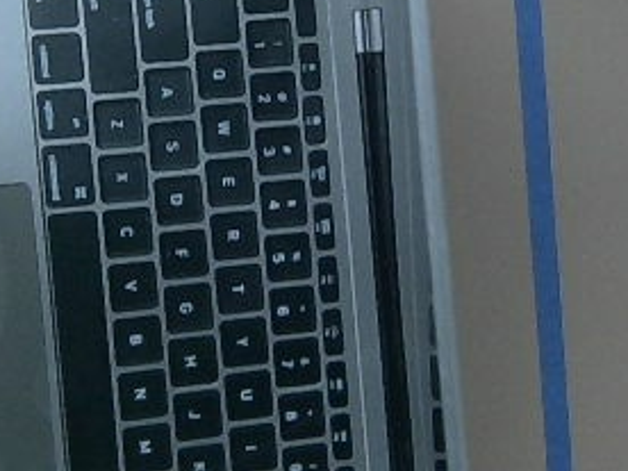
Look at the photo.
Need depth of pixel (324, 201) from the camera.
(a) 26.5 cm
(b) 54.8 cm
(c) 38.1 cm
c
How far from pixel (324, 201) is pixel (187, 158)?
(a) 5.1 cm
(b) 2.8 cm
a
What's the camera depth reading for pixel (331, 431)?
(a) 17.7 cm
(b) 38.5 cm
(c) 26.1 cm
b
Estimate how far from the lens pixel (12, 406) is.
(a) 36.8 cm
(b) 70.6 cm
a
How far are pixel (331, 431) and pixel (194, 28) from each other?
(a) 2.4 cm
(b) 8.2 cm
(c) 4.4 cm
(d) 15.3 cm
d
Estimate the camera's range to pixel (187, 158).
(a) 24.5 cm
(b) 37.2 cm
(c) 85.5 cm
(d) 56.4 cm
b
